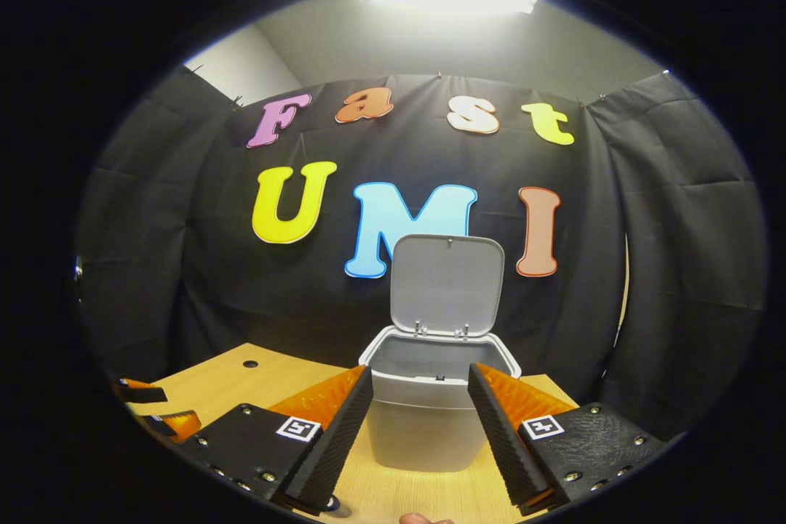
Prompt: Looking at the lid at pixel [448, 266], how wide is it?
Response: Something like 19.2 centimetres.

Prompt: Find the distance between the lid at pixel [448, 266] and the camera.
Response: Its depth is about 38.5 centimetres.

